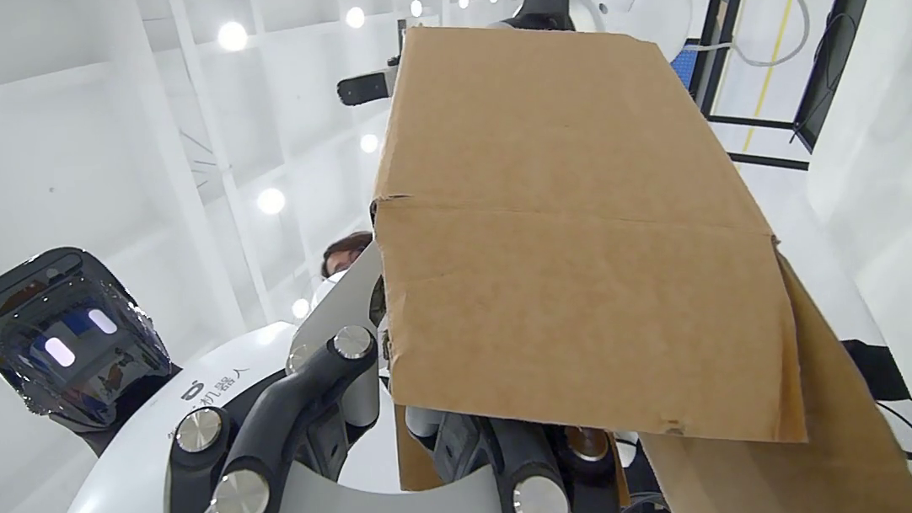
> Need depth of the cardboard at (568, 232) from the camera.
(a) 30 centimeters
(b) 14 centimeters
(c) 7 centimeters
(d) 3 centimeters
(c)
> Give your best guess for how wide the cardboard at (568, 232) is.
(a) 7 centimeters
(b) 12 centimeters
(a)
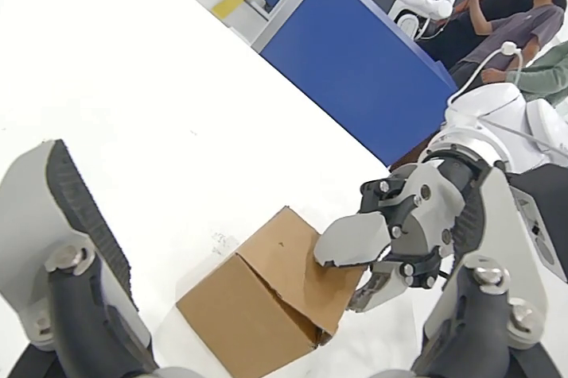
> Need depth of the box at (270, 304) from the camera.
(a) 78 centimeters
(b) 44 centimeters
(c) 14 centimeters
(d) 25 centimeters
(d)
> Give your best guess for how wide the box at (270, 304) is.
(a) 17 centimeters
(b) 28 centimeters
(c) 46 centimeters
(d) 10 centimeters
(d)
